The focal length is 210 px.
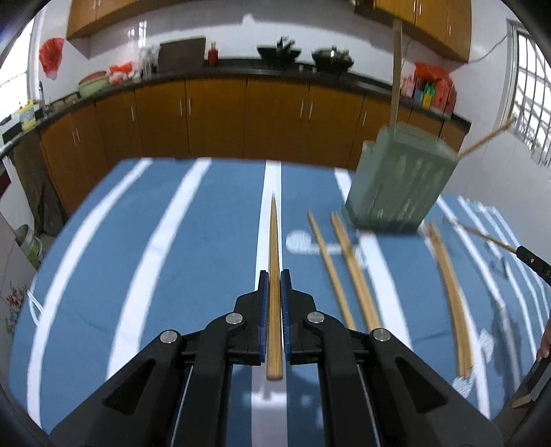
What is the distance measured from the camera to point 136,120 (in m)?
1.096

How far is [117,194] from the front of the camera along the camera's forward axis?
281 millimetres

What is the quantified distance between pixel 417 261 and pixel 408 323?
102 mm

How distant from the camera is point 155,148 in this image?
1267 millimetres

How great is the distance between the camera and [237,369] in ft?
0.464

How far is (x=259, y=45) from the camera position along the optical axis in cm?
125.5

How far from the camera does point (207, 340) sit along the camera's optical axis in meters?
0.062

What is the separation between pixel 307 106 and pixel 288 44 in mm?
449

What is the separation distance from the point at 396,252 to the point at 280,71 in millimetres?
1237

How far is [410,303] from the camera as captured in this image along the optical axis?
0.198 m

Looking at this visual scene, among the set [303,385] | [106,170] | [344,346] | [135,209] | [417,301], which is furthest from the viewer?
[106,170]

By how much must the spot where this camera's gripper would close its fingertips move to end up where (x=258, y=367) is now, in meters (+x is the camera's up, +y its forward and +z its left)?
(-0.083, 0.014, 0.013)

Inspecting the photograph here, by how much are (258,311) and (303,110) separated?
1348 mm

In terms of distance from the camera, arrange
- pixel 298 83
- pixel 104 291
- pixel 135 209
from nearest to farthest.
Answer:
pixel 104 291 < pixel 135 209 < pixel 298 83

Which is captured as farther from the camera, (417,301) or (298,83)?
(298,83)

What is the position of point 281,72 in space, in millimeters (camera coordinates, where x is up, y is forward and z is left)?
(885, 1021, -41)

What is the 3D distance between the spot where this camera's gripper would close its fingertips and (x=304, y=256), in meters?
0.113

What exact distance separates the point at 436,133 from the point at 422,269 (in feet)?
5.612

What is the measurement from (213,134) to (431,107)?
1.903m

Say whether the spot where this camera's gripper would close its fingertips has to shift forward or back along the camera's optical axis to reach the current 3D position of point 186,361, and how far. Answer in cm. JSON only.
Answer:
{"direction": "back", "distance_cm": 7.2}

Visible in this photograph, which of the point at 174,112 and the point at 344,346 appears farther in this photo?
the point at 174,112

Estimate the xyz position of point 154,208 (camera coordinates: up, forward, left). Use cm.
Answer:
(2.0, 26.8, 17.0)

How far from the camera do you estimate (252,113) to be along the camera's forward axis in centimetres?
119.1

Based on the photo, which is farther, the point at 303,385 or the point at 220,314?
the point at 220,314

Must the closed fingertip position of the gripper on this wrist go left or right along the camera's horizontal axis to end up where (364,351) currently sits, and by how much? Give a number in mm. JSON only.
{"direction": "right", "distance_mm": 32}

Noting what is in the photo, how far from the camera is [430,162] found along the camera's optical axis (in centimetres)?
19.9

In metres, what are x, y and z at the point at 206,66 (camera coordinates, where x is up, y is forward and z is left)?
(1.241, 1.288, 0.542)
